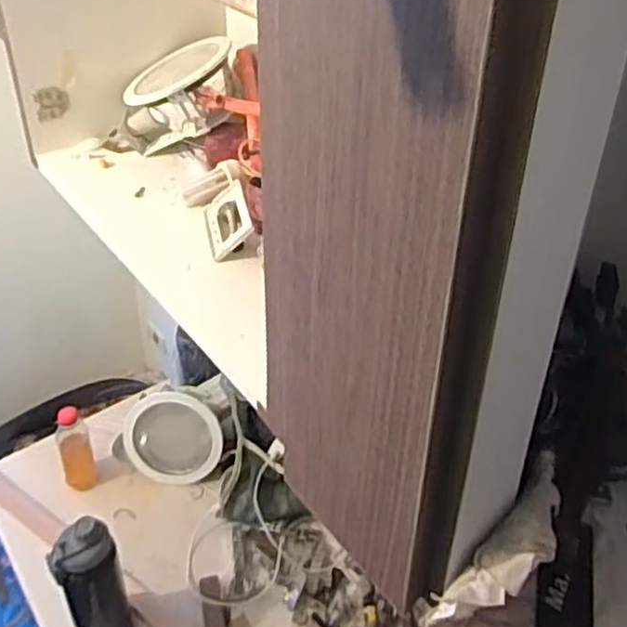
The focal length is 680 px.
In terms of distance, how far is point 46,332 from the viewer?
219.6 centimetres

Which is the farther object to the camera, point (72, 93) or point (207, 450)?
point (207, 450)

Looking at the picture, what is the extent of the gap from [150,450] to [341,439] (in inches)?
37.25

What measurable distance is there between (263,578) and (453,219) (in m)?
1.050

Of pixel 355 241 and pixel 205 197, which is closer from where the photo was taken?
pixel 355 241

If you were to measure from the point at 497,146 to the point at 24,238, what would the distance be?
6.197 ft

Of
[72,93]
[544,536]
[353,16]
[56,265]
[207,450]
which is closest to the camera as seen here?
[353,16]

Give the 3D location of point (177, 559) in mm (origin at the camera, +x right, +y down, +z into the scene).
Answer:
(-228, 417, 1297)

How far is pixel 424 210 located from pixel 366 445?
8.60 inches

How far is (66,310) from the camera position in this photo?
7.157 feet

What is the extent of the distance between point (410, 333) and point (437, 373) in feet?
0.095

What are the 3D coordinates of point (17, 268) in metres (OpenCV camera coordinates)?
(-0.841, -0.142, 2.046)

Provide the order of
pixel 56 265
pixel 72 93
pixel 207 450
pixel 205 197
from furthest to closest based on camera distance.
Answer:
pixel 56 265 → pixel 207 450 → pixel 72 93 → pixel 205 197

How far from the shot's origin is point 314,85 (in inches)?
15.31

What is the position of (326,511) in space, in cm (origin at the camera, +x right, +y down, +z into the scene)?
(1.4, 16.4, 61.3)

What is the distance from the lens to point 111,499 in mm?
1410

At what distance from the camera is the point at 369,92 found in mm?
351

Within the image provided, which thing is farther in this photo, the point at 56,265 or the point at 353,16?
the point at 56,265

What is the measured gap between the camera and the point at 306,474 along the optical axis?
2.026 ft

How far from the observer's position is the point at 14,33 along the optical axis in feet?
3.223

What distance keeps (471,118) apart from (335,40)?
0.103m

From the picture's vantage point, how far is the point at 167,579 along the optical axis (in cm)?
127.2

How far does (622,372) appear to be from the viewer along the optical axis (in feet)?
2.166
